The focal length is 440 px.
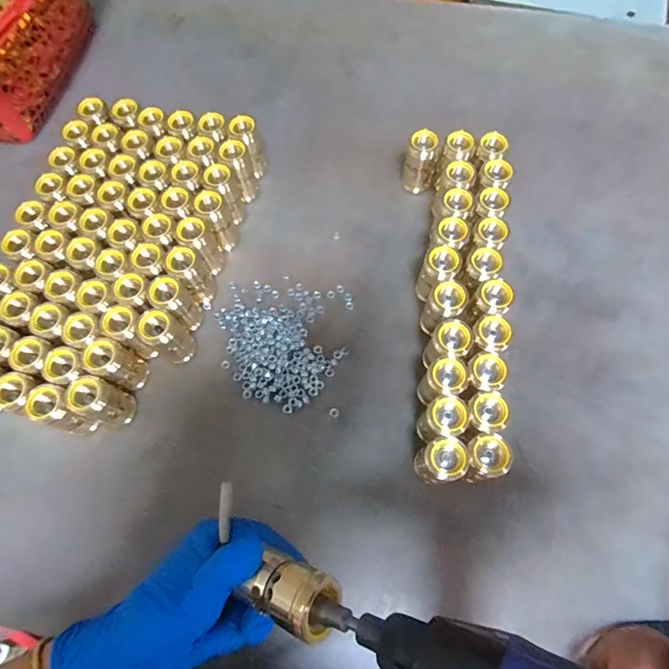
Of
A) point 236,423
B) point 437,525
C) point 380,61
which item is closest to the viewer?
point 437,525

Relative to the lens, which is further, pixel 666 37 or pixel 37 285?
pixel 666 37

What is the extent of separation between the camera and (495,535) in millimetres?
349

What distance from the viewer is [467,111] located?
507mm

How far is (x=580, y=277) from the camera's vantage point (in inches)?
17.17

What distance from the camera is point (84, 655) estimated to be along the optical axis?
0.251 metres

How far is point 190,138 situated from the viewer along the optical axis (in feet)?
1.448

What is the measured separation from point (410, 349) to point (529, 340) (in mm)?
115

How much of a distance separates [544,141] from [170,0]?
1.661 ft

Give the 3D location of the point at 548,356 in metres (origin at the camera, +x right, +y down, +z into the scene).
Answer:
(0.201, 0.020, 0.410)

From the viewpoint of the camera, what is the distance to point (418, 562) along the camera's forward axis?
34.3 centimetres

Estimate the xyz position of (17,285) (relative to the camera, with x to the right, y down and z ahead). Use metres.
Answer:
(-0.281, -0.044, 0.387)

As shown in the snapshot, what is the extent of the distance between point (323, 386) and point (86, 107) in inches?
14.95

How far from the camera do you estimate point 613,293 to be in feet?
1.412

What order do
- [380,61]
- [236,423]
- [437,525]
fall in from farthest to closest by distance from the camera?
1. [380,61]
2. [236,423]
3. [437,525]

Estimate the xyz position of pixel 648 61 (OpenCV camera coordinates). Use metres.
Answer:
(0.376, -0.327, 0.524)

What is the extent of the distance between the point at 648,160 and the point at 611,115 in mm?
69

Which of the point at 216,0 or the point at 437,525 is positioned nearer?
the point at 437,525

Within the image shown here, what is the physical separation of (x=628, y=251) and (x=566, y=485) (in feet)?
0.808

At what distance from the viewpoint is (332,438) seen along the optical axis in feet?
1.270

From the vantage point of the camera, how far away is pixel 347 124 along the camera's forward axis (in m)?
0.511

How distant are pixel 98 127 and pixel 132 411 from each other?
292 millimetres

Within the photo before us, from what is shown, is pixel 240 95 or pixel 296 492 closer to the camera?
pixel 296 492
